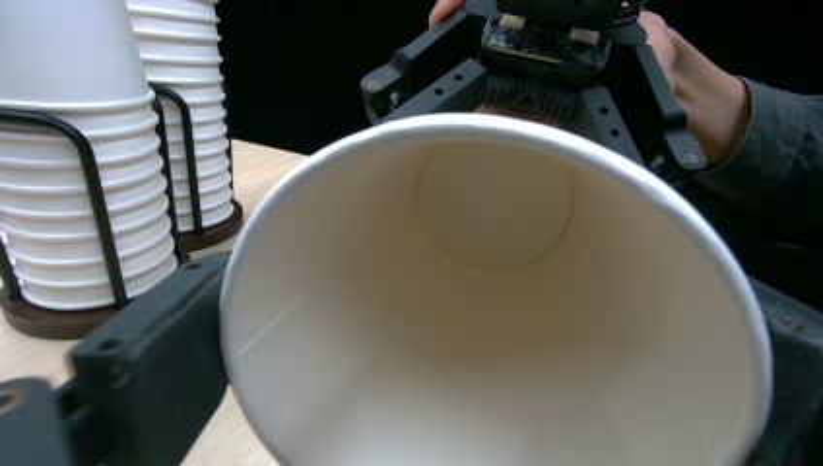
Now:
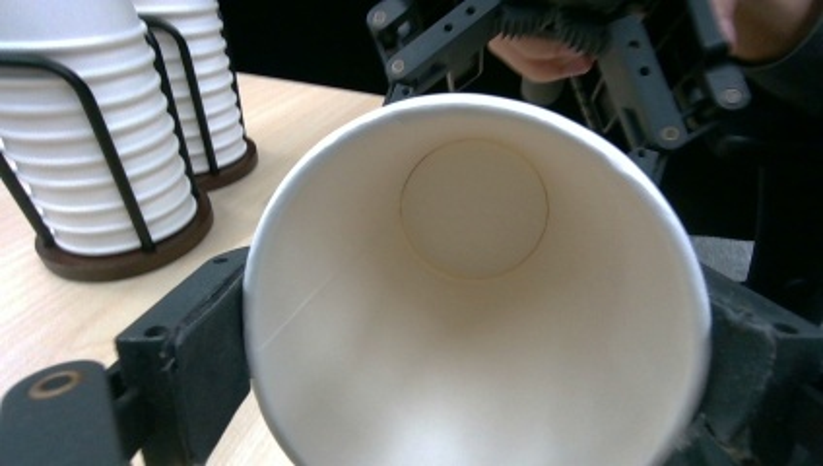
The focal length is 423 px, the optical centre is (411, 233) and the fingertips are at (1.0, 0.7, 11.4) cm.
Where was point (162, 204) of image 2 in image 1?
[142, 262]
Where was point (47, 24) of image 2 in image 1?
[61, 87]
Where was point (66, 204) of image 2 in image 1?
[43, 257]
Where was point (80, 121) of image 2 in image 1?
[76, 176]
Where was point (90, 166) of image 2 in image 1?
[76, 219]
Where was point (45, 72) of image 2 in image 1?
[50, 129]
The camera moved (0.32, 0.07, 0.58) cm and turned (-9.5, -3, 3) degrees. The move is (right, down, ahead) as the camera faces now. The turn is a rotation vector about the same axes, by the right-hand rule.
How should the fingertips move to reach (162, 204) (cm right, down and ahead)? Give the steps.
Same point in image 1: (142, 262)
Lens distortion: small
Without the rotation = (142, 262) rotated by (9.5, 3, -3) degrees = (172, 205)
Disparity in x = 172 − 162 = 10 px
Pixels from centre = 172 − 411 = -239 px
Depth = (focal length × move right − pixels from centre × move ahead) ÷ disparity = (423 × 0.32 − (-239) × 0.58) ÷ 10 = (135.36 − (-138.62)) ÷ 10 = 273.98 ÷ 10 = 27.4 cm
Right of the camera ≈ -16.3 cm
Down from the camera ≈ -1.9 cm
Offset = (right, down, depth) − fingertips = (-16.3, -1.9, 27.4) − (1.0, 0.7, 11.4) = (-17.3, -2.6, 16.0) cm
Between the fingers? no
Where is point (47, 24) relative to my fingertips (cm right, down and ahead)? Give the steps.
Same point in image 1: (61, 87)
Lens distortion: small, but the parallax is too slight for a reliable depth
Depth ≈ 19.6 cm
Right of the camera ≈ -17.0 cm
Down from the camera ≈ -9.8 cm
Offset = (right, down, depth) − fingertips = (-17.0, -9.8, 19.6) − (1.0, 0.7, 11.4) = (-18.0, -10.5, 8.2) cm
Between the fingers? no
